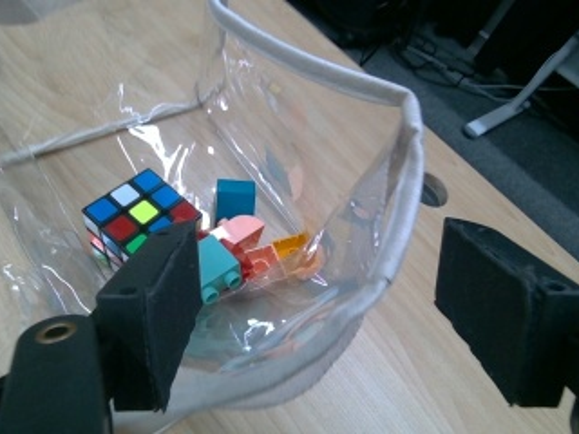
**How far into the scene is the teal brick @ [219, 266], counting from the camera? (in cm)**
Maybe 25.8 cm.

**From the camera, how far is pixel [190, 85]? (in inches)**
Its depth is about 16.7 in.

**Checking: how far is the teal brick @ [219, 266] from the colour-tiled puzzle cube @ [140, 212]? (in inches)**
Best guess: 2.5 in.

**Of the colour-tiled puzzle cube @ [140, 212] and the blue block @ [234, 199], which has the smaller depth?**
The colour-tiled puzzle cube is closer to the camera.

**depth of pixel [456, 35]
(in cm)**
Pixel [456, 35] sits about 213.0 cm away.

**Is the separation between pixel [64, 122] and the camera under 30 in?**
yes

